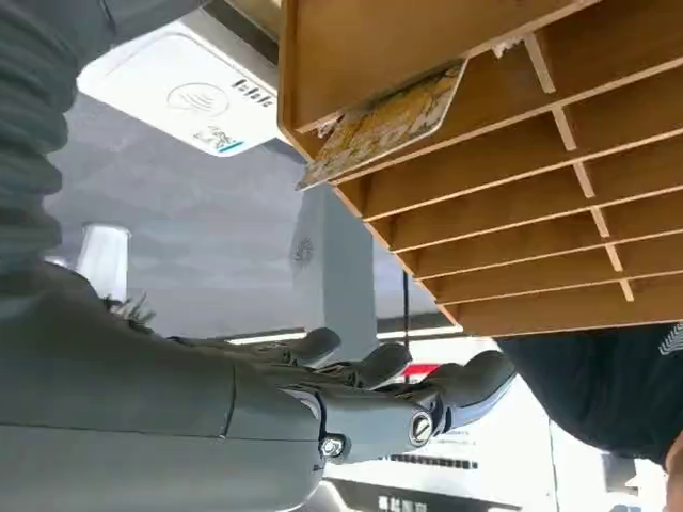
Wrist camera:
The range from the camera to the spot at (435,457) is 5443 millimetres.
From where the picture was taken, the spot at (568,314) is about 235 millimetres away.
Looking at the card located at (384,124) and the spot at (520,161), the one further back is the spot at (520,161).
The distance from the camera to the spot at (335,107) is 177 millimetres.
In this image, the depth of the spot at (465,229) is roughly 207 millimetres.
